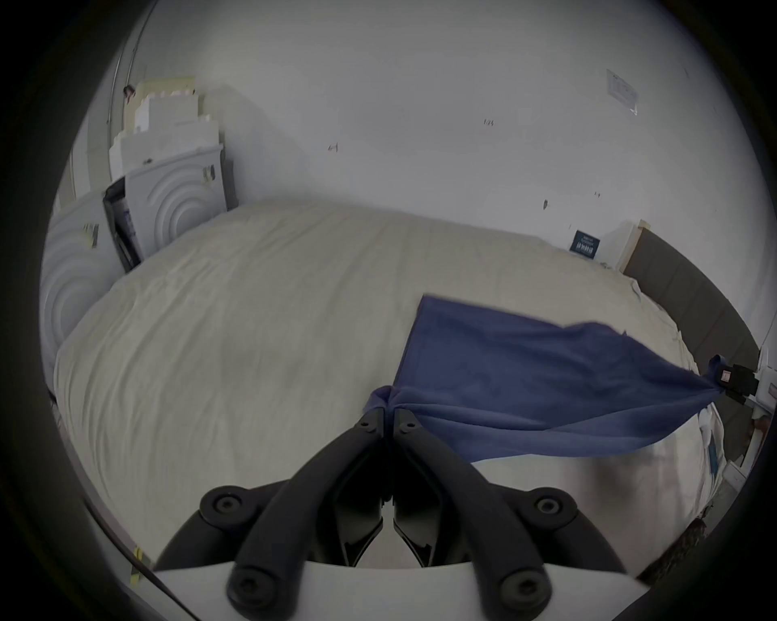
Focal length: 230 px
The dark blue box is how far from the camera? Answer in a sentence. The dark blue box sits about 0.858 m away.
